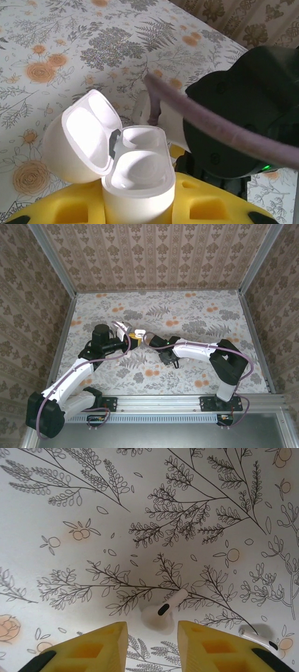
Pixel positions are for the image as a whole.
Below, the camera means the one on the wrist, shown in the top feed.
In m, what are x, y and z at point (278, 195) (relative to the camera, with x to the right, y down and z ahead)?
(0.197, 0.128, 0.394)

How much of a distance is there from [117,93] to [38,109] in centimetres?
12.8

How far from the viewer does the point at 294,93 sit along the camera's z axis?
0.104m

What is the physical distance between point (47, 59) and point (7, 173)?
201 millimetres

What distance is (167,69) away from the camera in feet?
1.619

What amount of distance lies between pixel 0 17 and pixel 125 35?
243 millimetres

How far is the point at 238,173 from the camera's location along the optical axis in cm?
12.6

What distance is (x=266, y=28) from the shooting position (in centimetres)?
67.7

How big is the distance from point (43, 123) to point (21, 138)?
1.35 inches

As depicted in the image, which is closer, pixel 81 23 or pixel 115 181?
pixel 115 181

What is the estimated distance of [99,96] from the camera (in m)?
0.103

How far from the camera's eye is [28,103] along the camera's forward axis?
33.4 cm

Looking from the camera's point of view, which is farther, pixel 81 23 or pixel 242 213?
pixel 81 23

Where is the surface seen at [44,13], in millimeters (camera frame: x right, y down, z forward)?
(-213, -199, 470)

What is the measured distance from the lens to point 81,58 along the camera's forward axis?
1.407 feet

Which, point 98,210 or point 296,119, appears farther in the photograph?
point 296,119

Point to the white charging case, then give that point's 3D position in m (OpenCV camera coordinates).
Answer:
(138,174), at (-0.003, 0.019, 0.076)

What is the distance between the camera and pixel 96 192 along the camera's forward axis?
0.073 meters
